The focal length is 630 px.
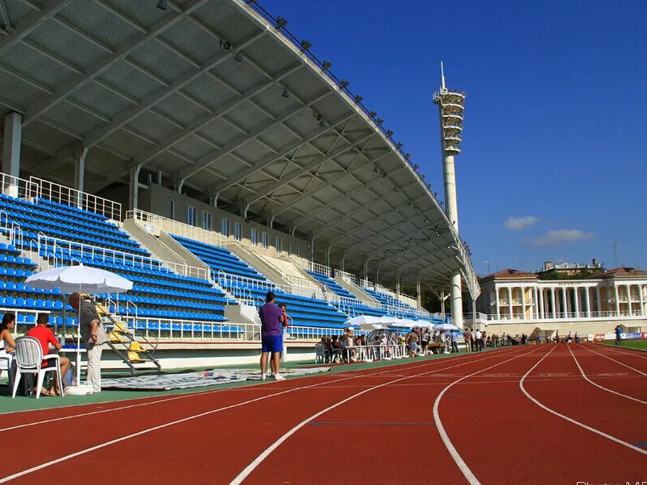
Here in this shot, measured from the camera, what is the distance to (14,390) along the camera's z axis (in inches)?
386

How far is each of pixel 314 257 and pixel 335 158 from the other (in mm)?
20158

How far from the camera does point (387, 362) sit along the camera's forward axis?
83.6 ft

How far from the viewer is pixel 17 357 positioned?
989 centimetres

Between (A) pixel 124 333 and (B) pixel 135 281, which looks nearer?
(A) pixel 124 333

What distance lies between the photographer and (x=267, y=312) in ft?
42.1

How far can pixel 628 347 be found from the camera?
137 feet

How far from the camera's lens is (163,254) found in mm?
28761

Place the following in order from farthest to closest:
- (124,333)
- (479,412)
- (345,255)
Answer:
(345,255)
(124,333)
(479,412)

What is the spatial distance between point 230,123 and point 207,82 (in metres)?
4.13

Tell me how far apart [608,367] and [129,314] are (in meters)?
14.5

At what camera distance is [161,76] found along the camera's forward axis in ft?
82.5

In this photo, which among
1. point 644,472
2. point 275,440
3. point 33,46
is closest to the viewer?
point 644,472

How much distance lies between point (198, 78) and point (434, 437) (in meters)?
22.7

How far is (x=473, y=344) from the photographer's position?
166ft

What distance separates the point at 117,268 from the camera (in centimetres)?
2241

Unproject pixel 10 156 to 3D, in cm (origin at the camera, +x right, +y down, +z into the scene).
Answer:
(-1231, -337, 2417)

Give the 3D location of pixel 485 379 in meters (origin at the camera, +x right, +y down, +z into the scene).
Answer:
(3.49, 2.96, 13.68)

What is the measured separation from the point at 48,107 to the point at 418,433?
2294 centimetres

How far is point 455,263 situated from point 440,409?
197 feet

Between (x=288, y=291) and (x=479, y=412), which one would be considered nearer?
(x=479, y=412)

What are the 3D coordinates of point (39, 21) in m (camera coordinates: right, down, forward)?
(-8.98, -6.99, 19.47)

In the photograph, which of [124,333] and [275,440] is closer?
[275,440]
